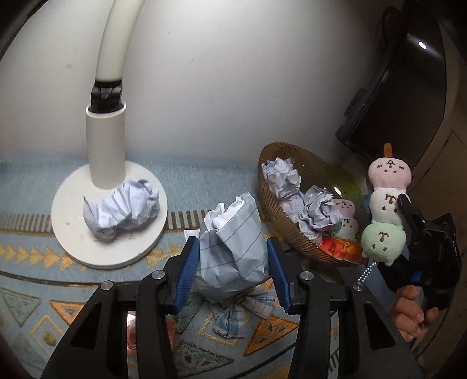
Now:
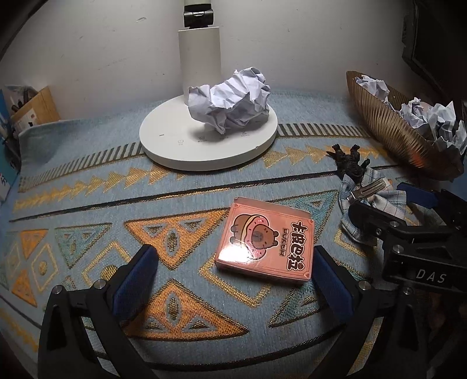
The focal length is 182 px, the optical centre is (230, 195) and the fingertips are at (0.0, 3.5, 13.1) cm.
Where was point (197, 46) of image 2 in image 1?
[100, 134]
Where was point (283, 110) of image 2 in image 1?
[182, 192]
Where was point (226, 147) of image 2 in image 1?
[113, 253]
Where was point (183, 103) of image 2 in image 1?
[89, 181]
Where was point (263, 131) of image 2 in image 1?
[149, 233]
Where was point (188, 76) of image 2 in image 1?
[92, 160]
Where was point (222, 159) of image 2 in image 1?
[111, 264]
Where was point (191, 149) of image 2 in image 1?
[88, 250]
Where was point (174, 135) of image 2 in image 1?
[77, 227]
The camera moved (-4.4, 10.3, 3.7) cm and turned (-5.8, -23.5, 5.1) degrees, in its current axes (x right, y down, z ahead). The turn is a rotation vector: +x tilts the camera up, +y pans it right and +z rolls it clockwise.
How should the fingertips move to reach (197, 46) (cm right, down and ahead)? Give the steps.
Same point in image 1: (100, 134)
Lens distortion: too large to triangulate
Estimated depth ≈ 15.5 cm
Right of the camera ≈ -3.8 cm
Down from the camera ≈ -17.2 cm
From the fingertips = (right, down, depth) − fingertips = (-3.8, -17.2, 15.5) − (0.0, 3.5, 13.1) = (-3.8, -20.7, 2.4) cm
Between the fingers? no
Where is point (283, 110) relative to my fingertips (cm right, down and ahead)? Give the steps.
Same point in image 1: (182, 192)
Lens distortion: too large to triangulate
Estimated depth ≈ 26.0 cm
Right of the camera ≈ 8.5 cm
Down from the camera ≈ -13.5 cm
From the fingertips = (right, down, depth) − fingertips = (8.5, -13.5, 26.0) − (0.0, 3.5, 13.1) = (8.5, -17.0, 12.9) cm
Between the fingers? no
